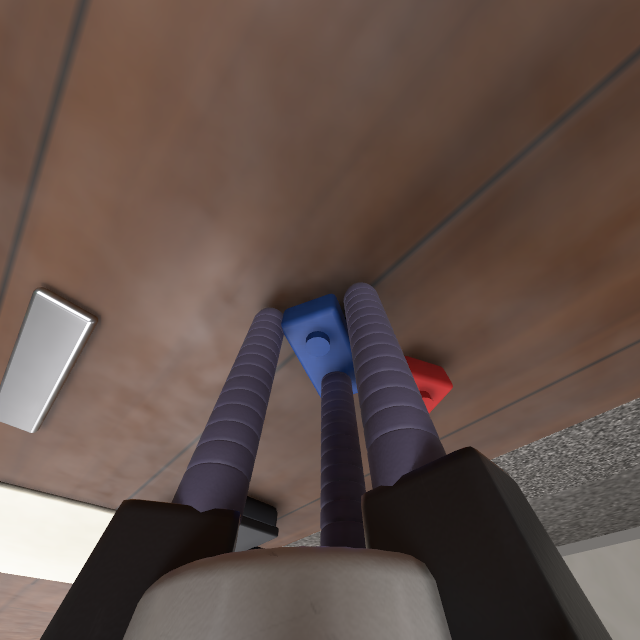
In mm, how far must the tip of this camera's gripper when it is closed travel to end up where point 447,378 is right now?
80

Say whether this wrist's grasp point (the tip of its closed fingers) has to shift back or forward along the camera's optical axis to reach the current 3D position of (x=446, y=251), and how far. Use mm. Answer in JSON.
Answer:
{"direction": "back", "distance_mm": 22}

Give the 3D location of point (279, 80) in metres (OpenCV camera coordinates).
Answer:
(-0.014, -0.084, 0.087)

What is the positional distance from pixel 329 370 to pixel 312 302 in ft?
0.125

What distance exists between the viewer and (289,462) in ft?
0.712

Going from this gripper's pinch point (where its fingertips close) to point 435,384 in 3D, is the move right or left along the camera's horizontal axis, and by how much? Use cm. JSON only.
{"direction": "right", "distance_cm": 6.4}

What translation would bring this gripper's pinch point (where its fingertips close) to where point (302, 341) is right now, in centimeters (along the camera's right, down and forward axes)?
(-1.0, 0.8, -1.6)

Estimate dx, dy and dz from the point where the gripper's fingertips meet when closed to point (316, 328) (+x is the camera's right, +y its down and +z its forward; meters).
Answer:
(-0.003, 0.001, -0.020)

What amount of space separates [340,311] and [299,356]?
1.25 inches

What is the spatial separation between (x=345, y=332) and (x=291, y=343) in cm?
2.8

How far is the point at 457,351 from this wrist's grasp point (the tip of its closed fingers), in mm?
84

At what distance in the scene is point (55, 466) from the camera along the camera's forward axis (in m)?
0.224

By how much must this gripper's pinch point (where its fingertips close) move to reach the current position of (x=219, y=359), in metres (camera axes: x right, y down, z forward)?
(-0.064, 0.022, 0.015)

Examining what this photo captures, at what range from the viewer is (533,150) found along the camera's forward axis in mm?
97

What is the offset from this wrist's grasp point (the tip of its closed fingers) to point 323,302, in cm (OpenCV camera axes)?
(0.1, -1.1, -1.8)

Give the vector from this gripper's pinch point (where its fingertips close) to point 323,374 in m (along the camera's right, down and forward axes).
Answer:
(0.001, 0.027, -0.004)

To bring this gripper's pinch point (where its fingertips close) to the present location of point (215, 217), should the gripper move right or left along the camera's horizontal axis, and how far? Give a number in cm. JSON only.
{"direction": "left", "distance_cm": 4.8}

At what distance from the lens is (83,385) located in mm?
169

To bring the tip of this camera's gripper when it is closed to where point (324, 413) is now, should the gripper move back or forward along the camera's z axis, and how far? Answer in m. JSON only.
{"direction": "back", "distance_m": 0.024}

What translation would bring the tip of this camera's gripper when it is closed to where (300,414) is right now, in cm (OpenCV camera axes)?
(-1.5, 6.6, 4.2)
